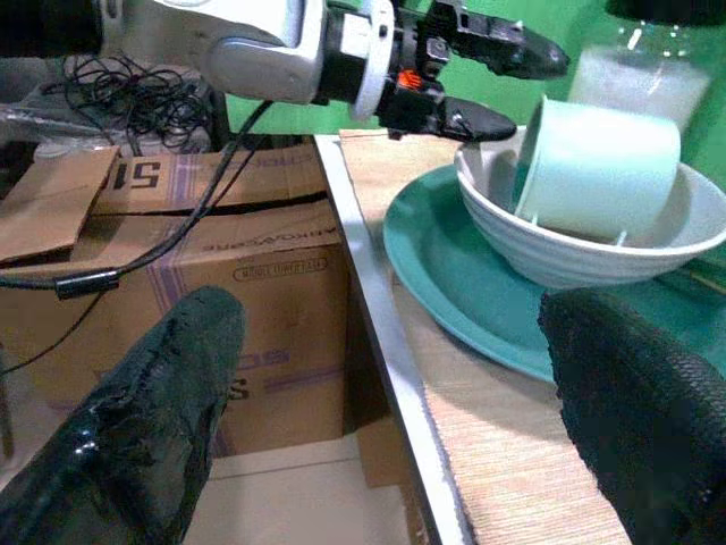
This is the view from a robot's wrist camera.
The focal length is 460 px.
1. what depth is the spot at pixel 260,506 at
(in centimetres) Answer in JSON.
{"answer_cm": 80.5}
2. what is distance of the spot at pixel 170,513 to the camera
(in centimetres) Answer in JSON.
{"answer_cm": 6.8}
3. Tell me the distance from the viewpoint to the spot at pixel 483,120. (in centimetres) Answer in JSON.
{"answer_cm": 28.8}
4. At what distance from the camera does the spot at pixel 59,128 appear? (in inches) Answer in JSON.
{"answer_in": 39.4}
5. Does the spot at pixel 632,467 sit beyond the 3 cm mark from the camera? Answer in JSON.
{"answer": true}
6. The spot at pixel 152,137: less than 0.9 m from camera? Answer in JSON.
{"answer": false}
